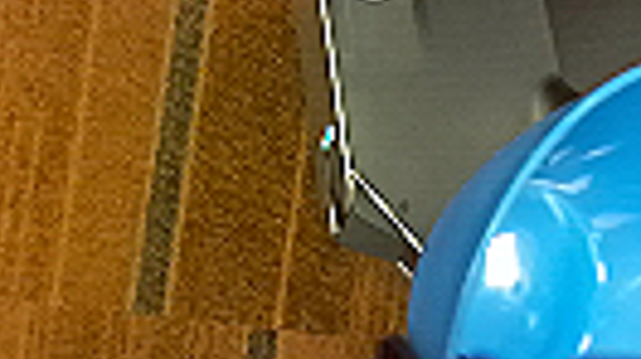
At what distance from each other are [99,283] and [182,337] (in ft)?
0.521

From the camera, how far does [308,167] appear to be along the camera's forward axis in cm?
73.6

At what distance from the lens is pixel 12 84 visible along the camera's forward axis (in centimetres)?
71.2

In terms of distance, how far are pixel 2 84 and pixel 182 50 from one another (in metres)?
0.288

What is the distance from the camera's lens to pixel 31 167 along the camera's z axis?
71.9cm

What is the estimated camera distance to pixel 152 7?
70.9 centimetres

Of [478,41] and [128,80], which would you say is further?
[128,80]

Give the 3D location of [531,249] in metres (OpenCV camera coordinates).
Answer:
(0.081, 0.027, 0.167)

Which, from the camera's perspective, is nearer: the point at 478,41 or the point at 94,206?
the point at 478,41

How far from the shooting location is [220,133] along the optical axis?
28.37 inches

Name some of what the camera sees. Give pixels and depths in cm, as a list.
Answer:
- bright blue bowl (609, 230): 17.8 cm

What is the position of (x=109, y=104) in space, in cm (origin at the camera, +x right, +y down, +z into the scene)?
(-33.9, -12.2, 71.6)

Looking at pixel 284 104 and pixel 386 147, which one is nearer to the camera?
pixel 386 147

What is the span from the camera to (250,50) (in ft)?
2.344

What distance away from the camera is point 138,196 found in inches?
28.50

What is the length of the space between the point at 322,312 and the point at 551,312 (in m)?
0.595

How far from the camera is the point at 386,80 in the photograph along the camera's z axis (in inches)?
17.03

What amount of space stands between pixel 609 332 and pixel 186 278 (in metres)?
0.655
